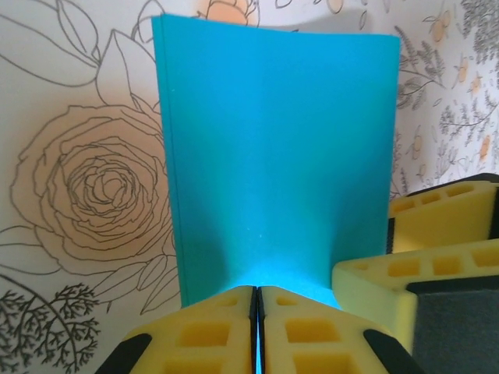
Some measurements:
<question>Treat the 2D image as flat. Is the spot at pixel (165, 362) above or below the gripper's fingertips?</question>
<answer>below</answer>
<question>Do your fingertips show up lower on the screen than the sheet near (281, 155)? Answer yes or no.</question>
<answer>yes</answer>
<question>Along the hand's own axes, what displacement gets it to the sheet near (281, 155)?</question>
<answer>right: 0.8 cm / up: 3.7 cm / forward: 2.7 cm</answer>
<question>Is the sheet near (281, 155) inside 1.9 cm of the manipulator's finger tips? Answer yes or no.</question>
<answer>no</answer>
